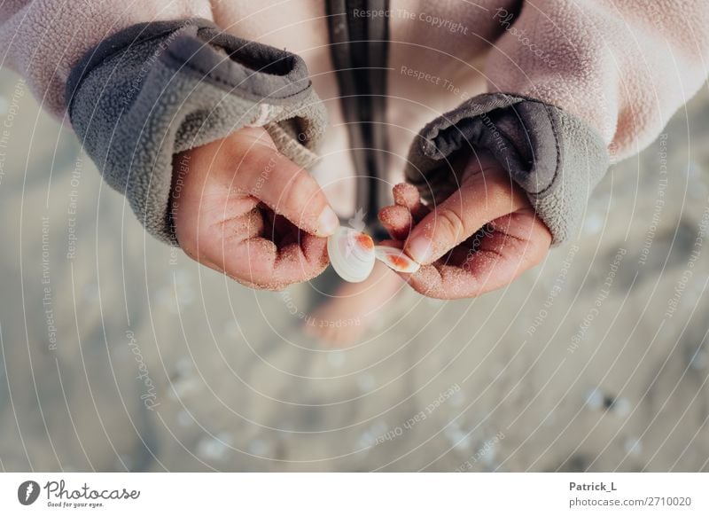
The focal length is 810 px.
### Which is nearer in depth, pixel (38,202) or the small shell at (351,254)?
the small shell at (351,254)

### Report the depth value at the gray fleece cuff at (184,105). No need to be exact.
31 cm

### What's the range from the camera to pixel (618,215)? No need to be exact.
49 cm

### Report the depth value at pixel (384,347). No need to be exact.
47 cm

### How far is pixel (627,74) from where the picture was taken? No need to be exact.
37 cm

